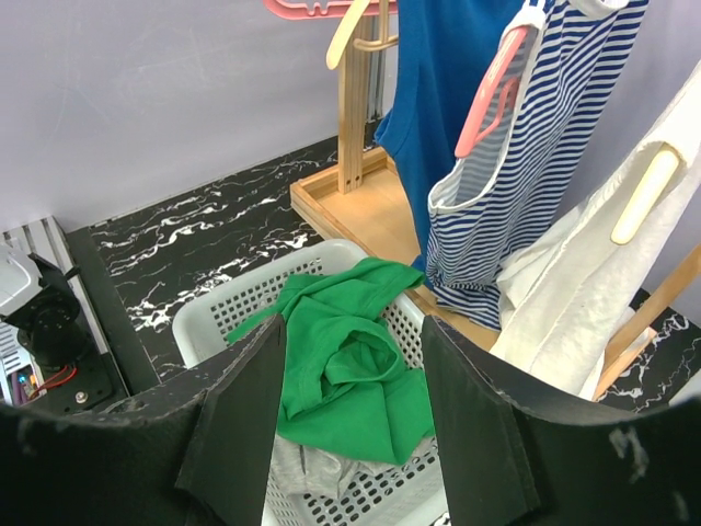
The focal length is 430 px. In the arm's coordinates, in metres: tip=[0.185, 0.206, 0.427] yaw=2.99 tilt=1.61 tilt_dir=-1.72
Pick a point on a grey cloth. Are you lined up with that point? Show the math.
Grey cloth: at (302, 470)
Going straight down, the gripper lands: below the image
Error right in the image ≈ -0.045 m
Error up in the image ≈ 0.067 m
Image right, in the arm's axes = (cos(yaw), sin(yaw)) = (cos(2.99), sin(2.99)) = (-0.989, 0.151)
Image up, in the arm's axes = (-sin(yaw), cos(yaw)) = (-0.151, -0.989)
Move = error right * image right + error up * image up = -0.045 * (-0.989, 0.151) + 0.067 * (-0.151, -0.989) = (0.034, -0.073) m
New position = tip + move = (0.185, 0.206) + (0.034, -0.073) = (0.219, 0.133) m
Distance to move = sqrt(0.034^2 + (-0.073)^2) = 0.081 m
Lined up (within 0.02 m)? 0.081 >= 0.02, so no
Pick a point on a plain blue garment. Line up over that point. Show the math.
Plain blue garment: at (449, 43)
Going straight down, the gripper lands: below the image
Error right in the image ≈ 0.092 m
Error up in the image ≈ 0.329 m
Image right, in the arm's axes = (cos(yaw), sin(yaw)) = (cos(2.99), sin(2.99)) = (-0.989, 0.151)
Image up, in the arm's axes = (-sin(yaw), cos(yaw)) = (-0.151, -0.989)
Move = error right * image right + error up * image up = 0.092 * (-0.989, 0.151) + 0.329 * (-0.151, -0.989) = (-0.141, -0.311) m
New position = tip + move = (0.185, 0.206) + (-0.141, -0.311) = (0.044, -0.105) m
Distance to move = sqrt((-0.141)^2 + (-0.311)^2) = 0.341 m
Lined up before the move (within 0.02 m)? 0.341 >= 0.02, so no
